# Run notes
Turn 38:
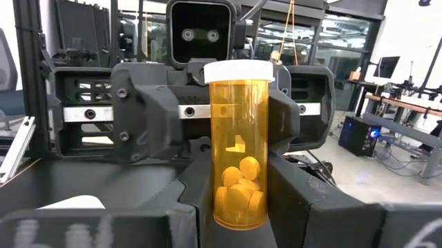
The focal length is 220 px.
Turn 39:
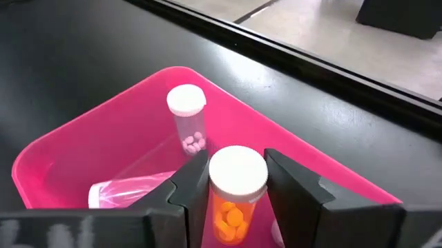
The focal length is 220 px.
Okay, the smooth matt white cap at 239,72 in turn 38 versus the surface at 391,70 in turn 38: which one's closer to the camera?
The smooth matt white cap at 239,72 in turn 38.
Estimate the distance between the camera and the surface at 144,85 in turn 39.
0.17 meters.
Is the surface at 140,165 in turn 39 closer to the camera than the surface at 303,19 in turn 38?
Yes.
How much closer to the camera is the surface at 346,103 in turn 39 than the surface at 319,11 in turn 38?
3.94 meters.
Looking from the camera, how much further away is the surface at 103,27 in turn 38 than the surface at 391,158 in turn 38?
0.45 meters.
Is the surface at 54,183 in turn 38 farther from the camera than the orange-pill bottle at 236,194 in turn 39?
Yes.
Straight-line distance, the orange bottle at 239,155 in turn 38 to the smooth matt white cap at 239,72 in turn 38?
0.03 meters.
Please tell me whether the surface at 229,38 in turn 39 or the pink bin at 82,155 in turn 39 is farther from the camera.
The surface at 229,38 in turn 39.
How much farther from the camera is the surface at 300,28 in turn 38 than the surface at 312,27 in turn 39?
2.45 meters.
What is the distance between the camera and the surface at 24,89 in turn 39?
0.29 meters.
